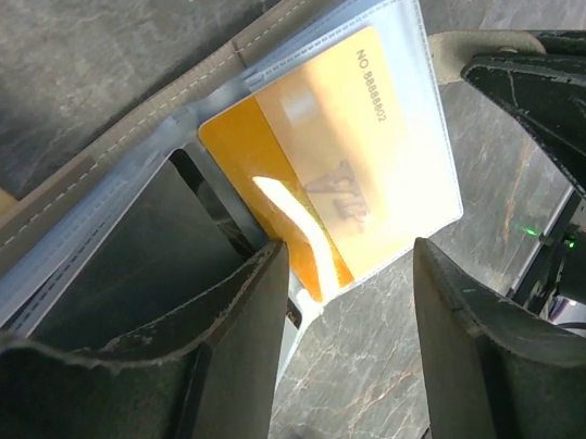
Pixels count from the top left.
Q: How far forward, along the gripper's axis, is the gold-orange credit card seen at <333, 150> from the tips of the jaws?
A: 17 millimeters.
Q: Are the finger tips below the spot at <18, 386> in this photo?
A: No.
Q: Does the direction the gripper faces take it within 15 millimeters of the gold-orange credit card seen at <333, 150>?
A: No.
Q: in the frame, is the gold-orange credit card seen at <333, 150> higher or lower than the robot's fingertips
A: Higher.
